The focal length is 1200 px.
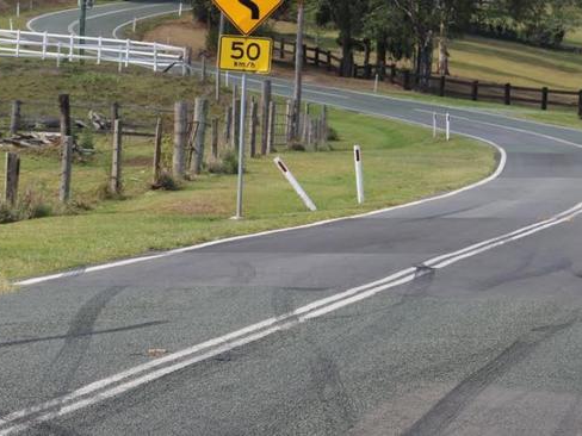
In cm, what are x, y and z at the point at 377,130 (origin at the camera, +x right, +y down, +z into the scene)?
(362, -367, 5044)

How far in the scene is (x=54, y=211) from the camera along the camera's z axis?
2008cm

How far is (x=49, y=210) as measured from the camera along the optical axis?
20.0 metres

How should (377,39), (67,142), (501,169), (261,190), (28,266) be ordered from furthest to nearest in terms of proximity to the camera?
(377,39) → (501,169) → (261,190) → (67,142) → (28,266)

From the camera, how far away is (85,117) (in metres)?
44.3

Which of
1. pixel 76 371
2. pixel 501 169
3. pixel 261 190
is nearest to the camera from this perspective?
pixel 76 371

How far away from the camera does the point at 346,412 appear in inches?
276

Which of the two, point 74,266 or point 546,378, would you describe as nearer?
point 546,378

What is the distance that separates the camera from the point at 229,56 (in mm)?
17544

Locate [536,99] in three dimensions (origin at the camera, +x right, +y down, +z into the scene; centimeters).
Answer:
(1490, -722, 7354)

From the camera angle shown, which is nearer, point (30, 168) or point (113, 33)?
point (30, 168)

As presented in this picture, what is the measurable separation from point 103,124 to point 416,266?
28.6 m

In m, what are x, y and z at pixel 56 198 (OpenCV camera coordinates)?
(-4.36, -0.37, 22.25)

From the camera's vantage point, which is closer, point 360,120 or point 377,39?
point 360,120

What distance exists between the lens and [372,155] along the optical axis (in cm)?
3756

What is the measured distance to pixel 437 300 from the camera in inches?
433

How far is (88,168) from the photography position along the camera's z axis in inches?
1220

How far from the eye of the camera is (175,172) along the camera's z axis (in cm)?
2586

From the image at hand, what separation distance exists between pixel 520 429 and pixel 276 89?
55612 millimetres

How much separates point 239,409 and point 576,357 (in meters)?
2.94

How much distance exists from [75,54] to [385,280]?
53.5 m

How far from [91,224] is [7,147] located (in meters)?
17.4

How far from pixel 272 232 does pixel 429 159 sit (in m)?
20.7
